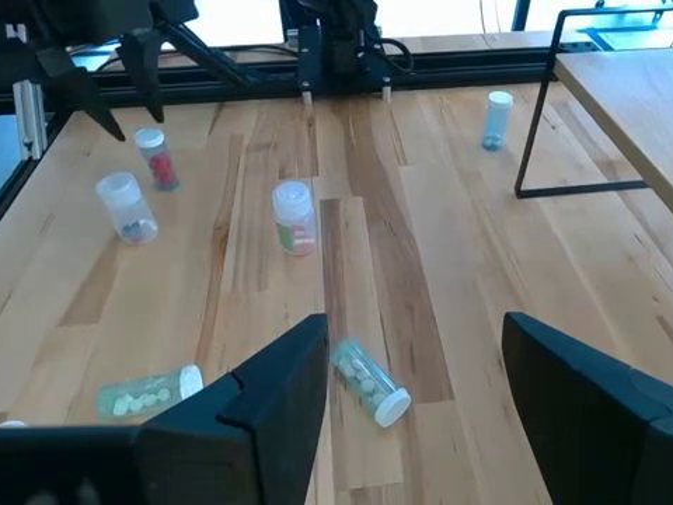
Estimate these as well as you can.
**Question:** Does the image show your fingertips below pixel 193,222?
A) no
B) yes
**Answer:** B)

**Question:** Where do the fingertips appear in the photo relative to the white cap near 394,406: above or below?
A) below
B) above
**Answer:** B)

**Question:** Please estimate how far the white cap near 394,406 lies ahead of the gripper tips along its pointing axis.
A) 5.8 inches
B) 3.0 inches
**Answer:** A)

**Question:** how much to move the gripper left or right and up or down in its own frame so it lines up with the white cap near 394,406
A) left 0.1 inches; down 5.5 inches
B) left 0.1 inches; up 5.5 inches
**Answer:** A)

